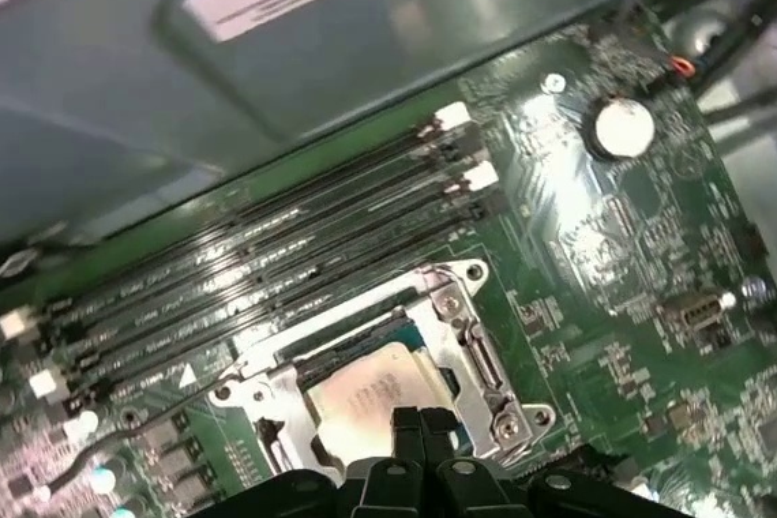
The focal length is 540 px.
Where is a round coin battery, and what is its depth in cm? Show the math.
Pixel: (622, 127)
Edge pixels: (581, 129), (656, 129)
Size in pixels = 656 - 581 = 75 px
True size: about 2.4 cm
Distance from the camera = focal length * true size / size in pixels = 540 * 2.4 / 75 = 17.3 cm
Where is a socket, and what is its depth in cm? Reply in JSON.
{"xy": [364, 353], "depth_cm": 17.8}
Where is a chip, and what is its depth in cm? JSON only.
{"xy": [359, 400], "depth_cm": 17.6}
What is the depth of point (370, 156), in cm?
18.0
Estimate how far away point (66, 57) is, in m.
0.067
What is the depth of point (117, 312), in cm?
17.7
